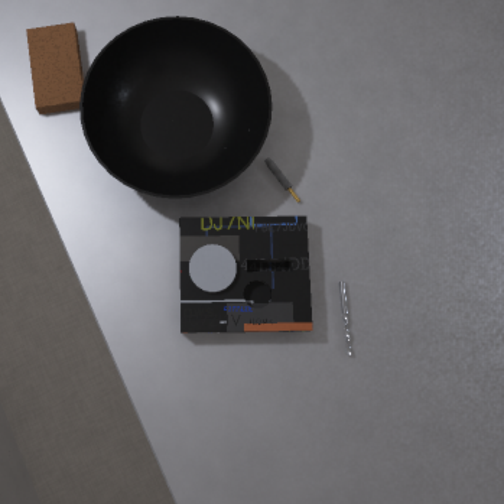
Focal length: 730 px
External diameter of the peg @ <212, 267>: 4.7 cm
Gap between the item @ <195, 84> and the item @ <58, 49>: 2.2 cm
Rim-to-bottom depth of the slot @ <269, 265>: 1.8 cm
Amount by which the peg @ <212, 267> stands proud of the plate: 0.6 cm
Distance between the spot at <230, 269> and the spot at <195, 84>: 20.9 cm
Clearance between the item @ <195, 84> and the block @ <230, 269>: 2.5 cm
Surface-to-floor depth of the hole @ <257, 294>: 1.1 cm
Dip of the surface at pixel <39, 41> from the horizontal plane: 0 degrees
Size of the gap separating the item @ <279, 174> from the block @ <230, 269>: 1.8 cm
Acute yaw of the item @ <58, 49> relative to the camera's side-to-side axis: 80 degrees
